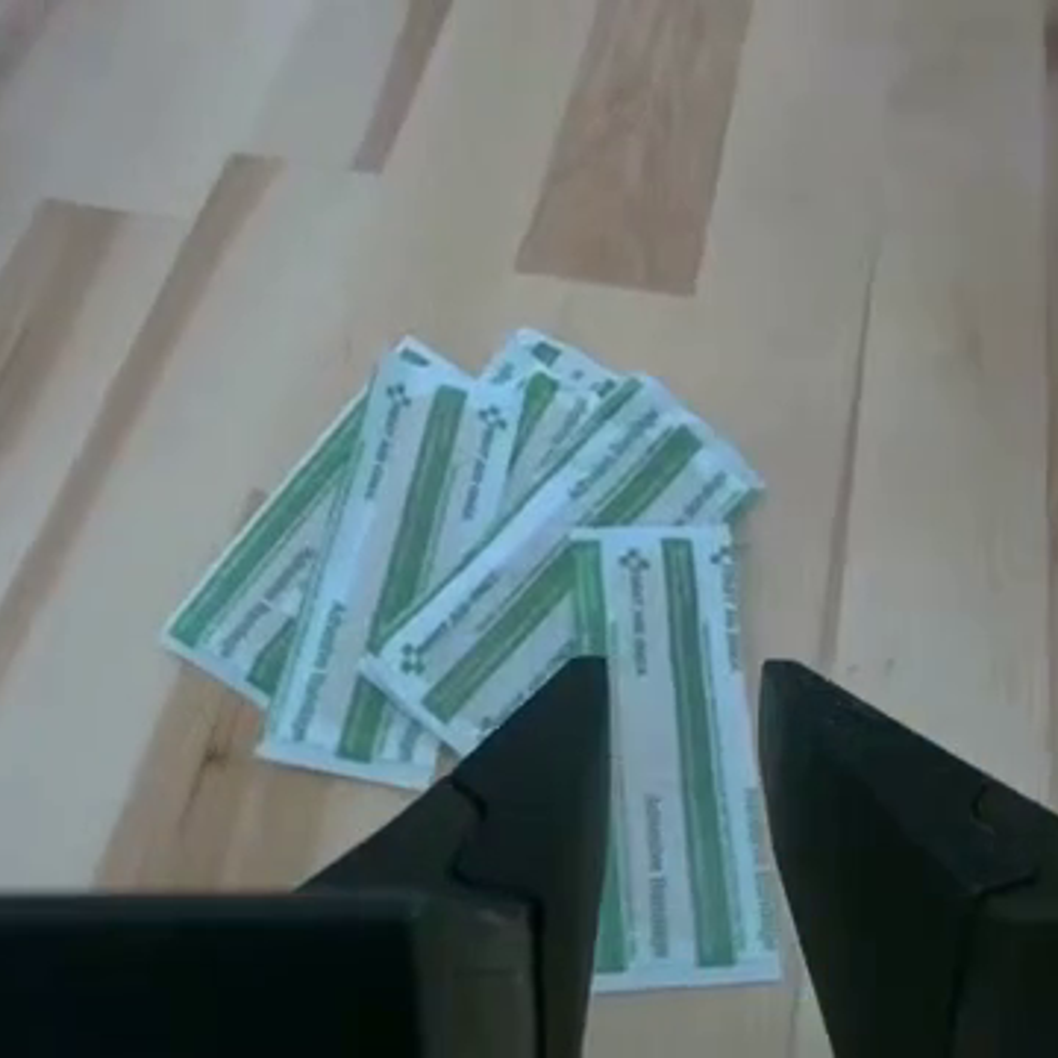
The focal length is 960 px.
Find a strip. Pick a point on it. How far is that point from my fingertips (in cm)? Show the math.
Where the fingertips would meet: at (689, 694), depth ≈ 10.9 cm
Strip: at (689, 900), depth ≈ 17.8 cm
Ahead = object depth − fingertip depth = 17.8 − 10.9 = 6.9 cm
Right of the fingertips ≈ 0.7 cm
Down from the fingertips ≈ 5.1 cm
Distance = √(ahead² + right² + down²) = √(6.9² + 0.7² + 5.1²) = 8.6 cm
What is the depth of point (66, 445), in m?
0.225
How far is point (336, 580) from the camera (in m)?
0.206
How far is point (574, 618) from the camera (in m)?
0.202
